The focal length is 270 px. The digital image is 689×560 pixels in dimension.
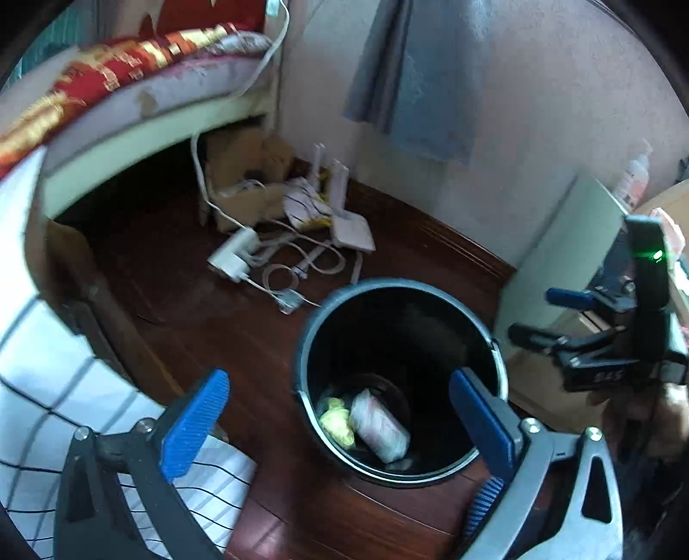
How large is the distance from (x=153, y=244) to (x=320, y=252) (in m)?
0.509

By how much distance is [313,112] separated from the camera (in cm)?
70.9

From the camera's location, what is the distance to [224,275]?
0.582 metres

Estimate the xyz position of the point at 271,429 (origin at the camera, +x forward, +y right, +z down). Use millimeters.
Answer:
(417, -116, 242)

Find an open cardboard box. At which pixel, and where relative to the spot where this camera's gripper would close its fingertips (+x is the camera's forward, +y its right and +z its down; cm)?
(248, 181), offset (66.4, -29.6, -41.2)

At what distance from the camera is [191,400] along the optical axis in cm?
8.4

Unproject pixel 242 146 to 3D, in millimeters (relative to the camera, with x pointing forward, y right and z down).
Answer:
(744, -314, -494)

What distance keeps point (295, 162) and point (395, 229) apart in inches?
17.84

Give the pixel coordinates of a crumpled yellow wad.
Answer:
[337,420]

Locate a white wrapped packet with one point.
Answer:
(379, 427)

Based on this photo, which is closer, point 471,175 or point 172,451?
point 172,451

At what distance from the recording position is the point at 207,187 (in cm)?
69.3

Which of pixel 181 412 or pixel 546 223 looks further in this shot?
pixel 546 223

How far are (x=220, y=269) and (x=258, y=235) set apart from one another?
6.84 inches

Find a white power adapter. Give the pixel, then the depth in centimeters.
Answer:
(233, 256), 57.5 centimeters

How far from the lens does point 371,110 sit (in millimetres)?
487

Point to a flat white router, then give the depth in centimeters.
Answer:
(353, 235), 69.5 centimeters

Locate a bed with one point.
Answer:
(142, 112)

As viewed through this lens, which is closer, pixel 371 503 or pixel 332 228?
pixel 371 503

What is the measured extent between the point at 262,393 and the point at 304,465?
15.6 centimetres

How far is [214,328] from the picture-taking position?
0.520 meters

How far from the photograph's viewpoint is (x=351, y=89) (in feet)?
1.457

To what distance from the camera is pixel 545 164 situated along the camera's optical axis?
43.1cm
